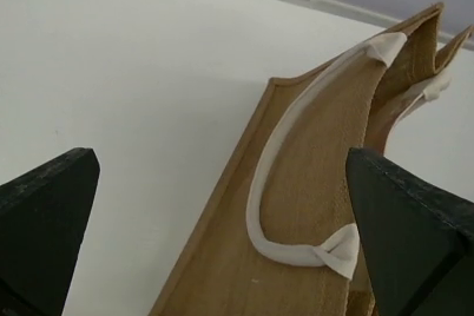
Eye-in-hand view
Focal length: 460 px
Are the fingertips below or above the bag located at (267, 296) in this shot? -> above
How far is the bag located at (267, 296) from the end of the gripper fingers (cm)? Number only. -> 23.7
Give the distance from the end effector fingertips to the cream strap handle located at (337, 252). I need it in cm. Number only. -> 18.3
